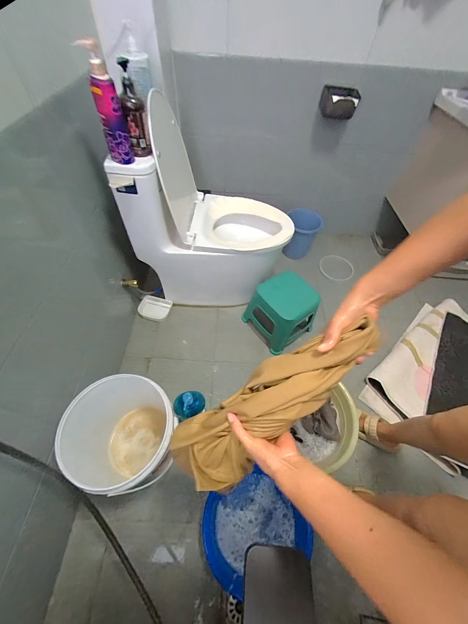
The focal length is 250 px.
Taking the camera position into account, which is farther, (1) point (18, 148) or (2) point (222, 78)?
(2) point (222, 78)

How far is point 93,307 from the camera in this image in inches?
46.57

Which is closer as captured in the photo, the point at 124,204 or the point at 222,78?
the point at 124,204

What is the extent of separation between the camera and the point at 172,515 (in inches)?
32.86

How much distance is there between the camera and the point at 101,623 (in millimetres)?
662

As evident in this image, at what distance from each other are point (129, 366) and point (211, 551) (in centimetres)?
70.4

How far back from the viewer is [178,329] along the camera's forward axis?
1220 millimetres

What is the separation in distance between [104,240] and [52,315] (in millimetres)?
428

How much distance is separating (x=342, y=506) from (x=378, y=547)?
49 mm

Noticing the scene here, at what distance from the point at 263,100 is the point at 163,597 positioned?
182.4 cm

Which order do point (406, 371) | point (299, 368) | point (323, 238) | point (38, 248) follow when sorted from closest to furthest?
point (299, 368)
point (38, 248)
point (406, 371)
point (323, 238)

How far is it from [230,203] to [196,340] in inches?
26.17

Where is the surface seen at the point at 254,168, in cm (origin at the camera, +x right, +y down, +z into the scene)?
(12.0, -84.5, 144.9)

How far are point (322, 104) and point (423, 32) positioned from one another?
366 mm

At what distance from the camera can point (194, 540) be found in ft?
2.723

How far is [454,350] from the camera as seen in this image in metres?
1.176

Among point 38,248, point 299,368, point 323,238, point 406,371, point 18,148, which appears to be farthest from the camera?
point 323,238

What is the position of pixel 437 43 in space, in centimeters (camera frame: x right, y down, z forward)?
(76.5, -100.9, 92.3)

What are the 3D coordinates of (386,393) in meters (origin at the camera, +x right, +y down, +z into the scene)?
(0.675, 0.361, 1.088)

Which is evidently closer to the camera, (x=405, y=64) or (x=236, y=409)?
(x=236, y=409)

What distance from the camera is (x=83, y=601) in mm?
680

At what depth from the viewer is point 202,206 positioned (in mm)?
1119

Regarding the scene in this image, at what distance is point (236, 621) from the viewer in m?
0.698
